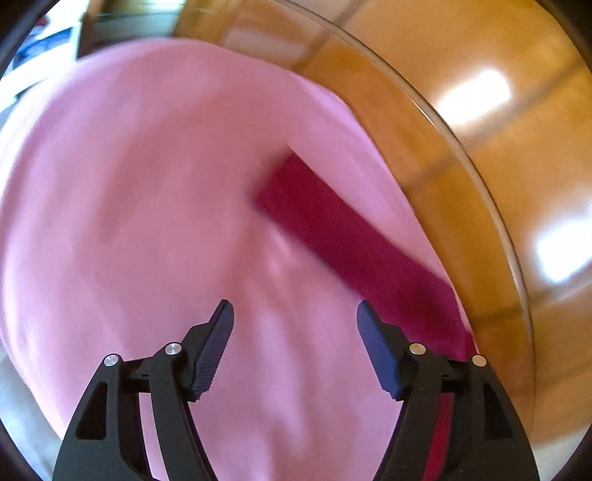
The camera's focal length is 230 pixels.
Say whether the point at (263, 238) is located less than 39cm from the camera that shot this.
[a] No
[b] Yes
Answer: b
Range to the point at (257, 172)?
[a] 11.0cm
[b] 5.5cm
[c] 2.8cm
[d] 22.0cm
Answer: d
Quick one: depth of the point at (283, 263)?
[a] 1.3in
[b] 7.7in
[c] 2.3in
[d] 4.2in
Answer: b
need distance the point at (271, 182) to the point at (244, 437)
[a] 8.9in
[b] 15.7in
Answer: a
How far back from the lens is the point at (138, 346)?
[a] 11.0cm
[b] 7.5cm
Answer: a
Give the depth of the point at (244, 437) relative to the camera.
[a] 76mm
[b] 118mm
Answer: b
